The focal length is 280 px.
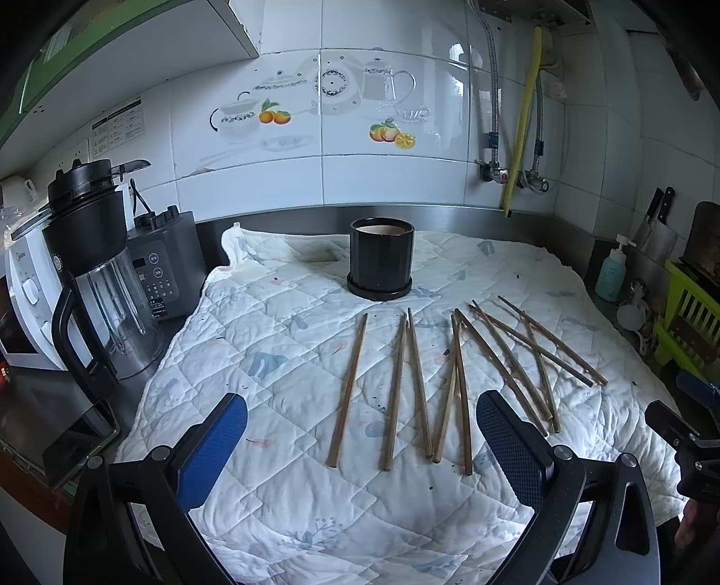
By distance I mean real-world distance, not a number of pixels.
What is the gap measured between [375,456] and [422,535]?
0.280 ft

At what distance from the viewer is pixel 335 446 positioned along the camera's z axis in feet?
0.763

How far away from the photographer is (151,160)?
0.413 m

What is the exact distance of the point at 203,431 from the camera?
0.246 ft

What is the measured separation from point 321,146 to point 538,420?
58.8 cm

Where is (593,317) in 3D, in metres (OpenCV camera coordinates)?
(0.456, 0.010, 0.399)

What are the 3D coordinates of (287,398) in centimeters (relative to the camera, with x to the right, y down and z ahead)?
(-7.8, 9.2, 27.9)

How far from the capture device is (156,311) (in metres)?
0.383

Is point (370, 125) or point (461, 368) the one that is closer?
point (461, 368)

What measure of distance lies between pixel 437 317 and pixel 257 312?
0.278m

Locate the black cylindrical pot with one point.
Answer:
(380,258)

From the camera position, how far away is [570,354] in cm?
31.5

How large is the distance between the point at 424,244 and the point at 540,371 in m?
0.385

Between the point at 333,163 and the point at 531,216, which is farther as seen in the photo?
the point at 531,216

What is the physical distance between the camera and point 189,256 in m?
0.415

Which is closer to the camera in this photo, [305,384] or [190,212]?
[305,384]

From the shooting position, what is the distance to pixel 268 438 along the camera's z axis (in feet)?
0.775

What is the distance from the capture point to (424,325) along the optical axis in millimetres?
388
